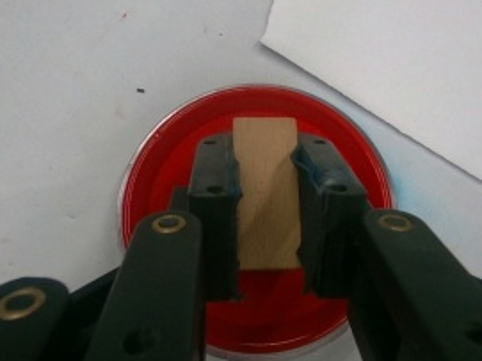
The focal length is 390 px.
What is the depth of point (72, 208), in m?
0.123
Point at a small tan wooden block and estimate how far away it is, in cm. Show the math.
Pixel: (264, 134)
Edges: (264, 119), (270, 270)
Span in pixels = sqrt((270 - 264)^2 + (270 - 119)^2) = 151 px
Actual span: about 3.9 cm
Distance from the camera = focal length * actual span / span in pixels = 390 * 3.9 / 151 = 10.1 cm
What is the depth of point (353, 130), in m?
0.112
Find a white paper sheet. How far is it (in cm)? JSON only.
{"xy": [475, 61], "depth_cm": 13.3}
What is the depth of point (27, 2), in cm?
14.1
